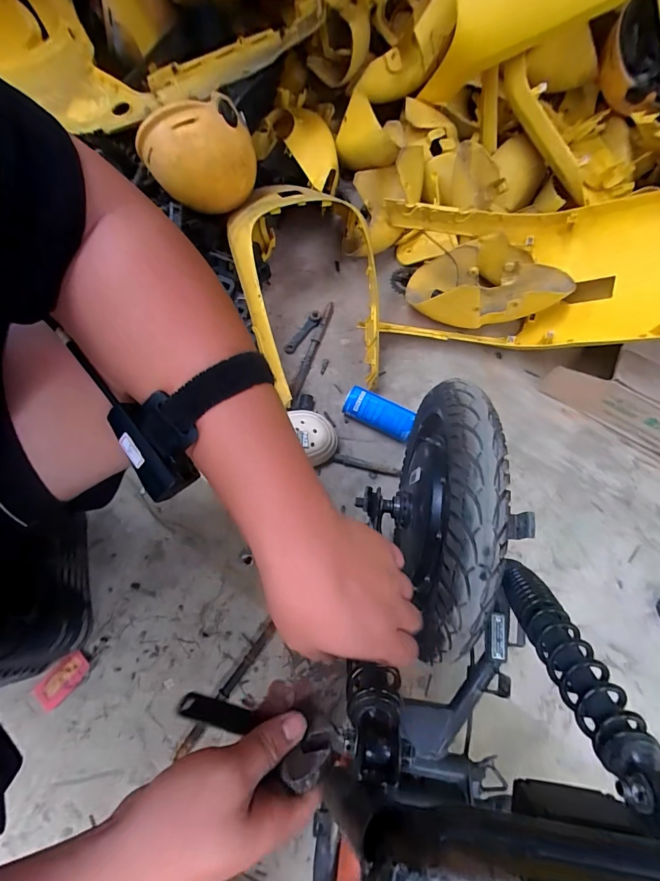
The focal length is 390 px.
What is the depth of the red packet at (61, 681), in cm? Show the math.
Endpoints: (86, 656), (38, 704)
Real size ≈ 11.4 cm
Size in the image = √((86 - 38)² + (704 - 656)²) = 68 px
Depth = focal length × real size / size in the image = 390 × 11.4 / 68 = 65.4 cm
